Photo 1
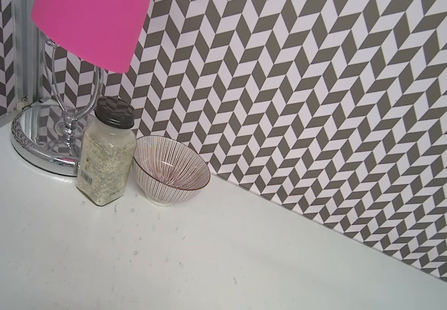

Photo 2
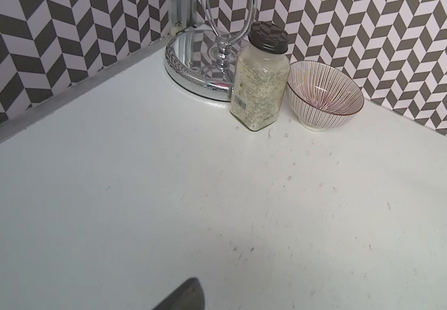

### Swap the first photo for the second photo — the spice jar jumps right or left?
right

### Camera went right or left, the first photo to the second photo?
left

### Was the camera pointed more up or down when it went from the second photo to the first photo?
up

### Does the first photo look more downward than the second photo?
no

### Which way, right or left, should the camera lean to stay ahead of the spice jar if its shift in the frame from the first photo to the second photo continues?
right

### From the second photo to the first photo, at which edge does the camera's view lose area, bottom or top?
bottom

